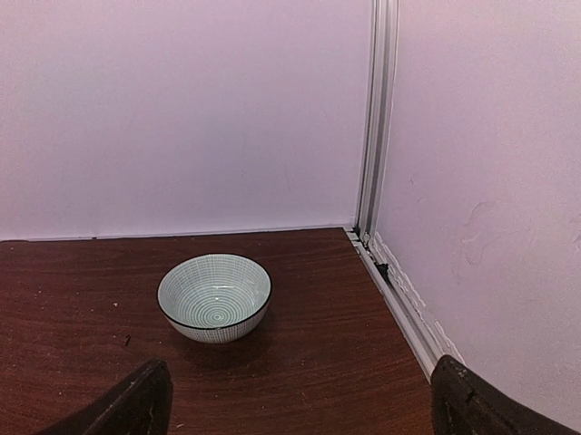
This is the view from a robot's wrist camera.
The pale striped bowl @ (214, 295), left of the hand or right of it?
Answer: Should be left.
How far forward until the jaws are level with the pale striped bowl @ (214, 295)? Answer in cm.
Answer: Around 18.9 cm to go.
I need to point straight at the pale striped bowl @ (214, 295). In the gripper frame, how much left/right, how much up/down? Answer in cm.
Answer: The gripper should go 8.7 cm left and 11.6 cm down.
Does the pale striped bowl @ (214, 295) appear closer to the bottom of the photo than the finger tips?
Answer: No.
